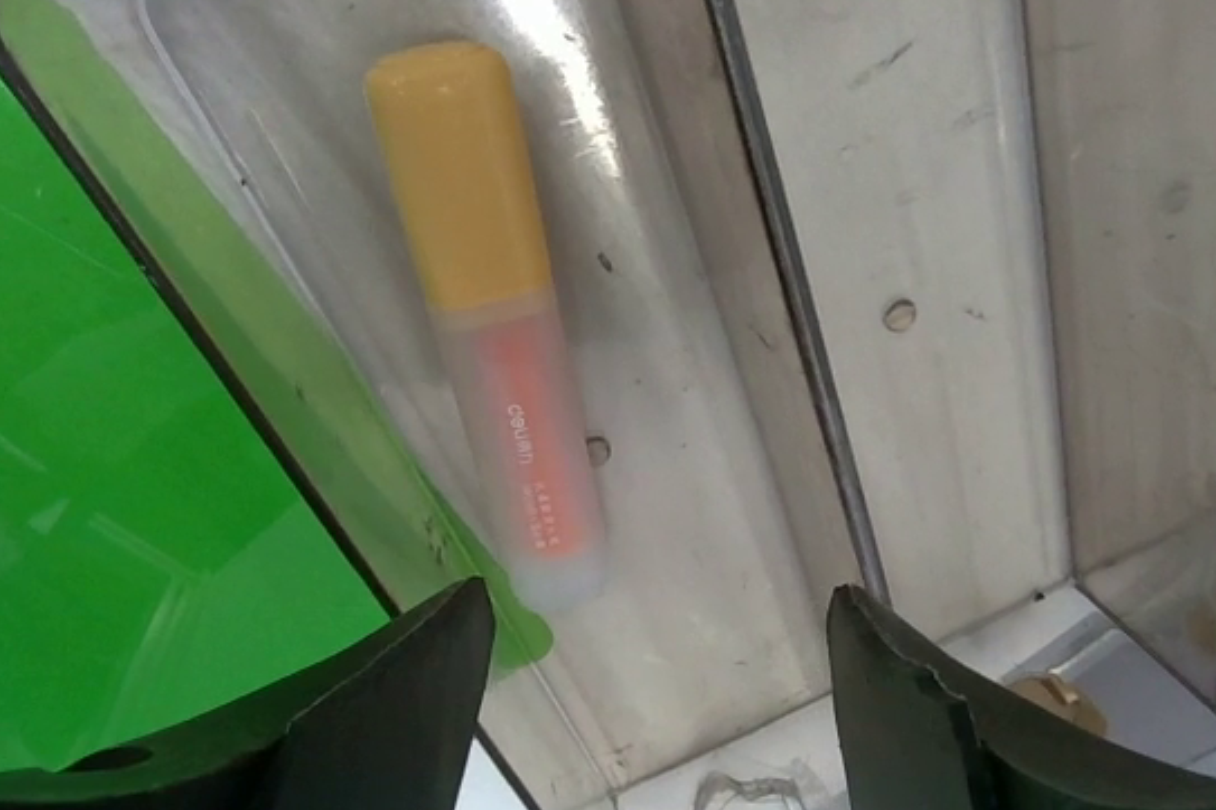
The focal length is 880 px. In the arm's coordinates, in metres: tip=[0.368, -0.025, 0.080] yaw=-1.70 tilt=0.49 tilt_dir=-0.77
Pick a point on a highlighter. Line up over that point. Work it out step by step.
Highlighter: at (442, 104)
Spot straight below the gripper: (596, 469)
Offset right in the image: about -0.024 m
Offset up in the image: about 0.075 m
Image right, in the arm's axes = (cos(yaw), sin(yaw)) = (cos(-1.70), sin(-1.70)) = (-0.129, -0.992)
Image up, in the arm's axes = (-sin(yaw), cos(yaw)) = (0.992, -0.129)
Move = offset right * image right + offset up * image up = -0.024 * (-0.129, -0.992) + 0.075 * (0.992, -0.129) = (0.077, 0.014) m
Target = tip + move = (0.368, -0.025) + (0.077, 0.014) = (0.445, -0.011) m
Distance to move = sqrt(0.077^2 + 0.014^2) = 0.078 m
Lined up to begin with (within 0.02 m)? 0.078 >= 0.02, so no
